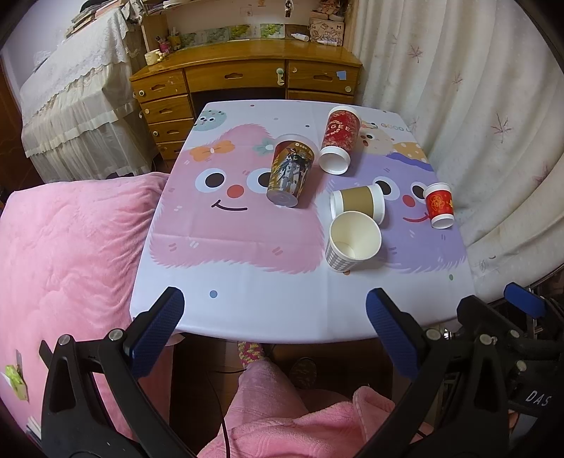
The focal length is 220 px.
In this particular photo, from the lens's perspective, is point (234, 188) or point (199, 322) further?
point (234, 188)

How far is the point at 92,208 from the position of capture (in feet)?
1.83

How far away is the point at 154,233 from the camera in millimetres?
375

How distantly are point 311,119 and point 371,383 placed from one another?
1110 mm

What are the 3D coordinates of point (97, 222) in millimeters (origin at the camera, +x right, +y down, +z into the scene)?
(-582, 1, 527)

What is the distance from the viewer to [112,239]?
0.51 metres

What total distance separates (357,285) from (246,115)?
534mm

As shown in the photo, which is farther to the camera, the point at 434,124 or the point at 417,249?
the point at 434,124

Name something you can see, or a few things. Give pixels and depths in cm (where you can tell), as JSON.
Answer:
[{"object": "tall red cup", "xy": [338, 139], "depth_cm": 40.7}, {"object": "checked cup", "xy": [353, 243], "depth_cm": 33.3}, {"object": "pink quilted bed", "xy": [71, 247]}, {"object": "small red cup", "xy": [439, 204], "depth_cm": 34.5}, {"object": "robot-print cup", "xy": [291, 173], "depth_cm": 36.2}, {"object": "brown cup", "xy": [358, 203], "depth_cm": 33.9}]

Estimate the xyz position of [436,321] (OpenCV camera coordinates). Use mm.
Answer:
(287, 178, 277)

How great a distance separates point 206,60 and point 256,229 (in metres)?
0.92

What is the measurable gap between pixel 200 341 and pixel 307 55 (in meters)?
1.42

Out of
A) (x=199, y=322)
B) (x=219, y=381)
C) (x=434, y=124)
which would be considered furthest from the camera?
(x=219, y=381)

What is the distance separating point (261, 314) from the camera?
303 millimetres

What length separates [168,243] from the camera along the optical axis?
0.36m

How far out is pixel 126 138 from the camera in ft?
3.38

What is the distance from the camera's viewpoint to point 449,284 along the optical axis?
31.0 centimetres

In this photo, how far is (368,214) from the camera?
33.8 cm
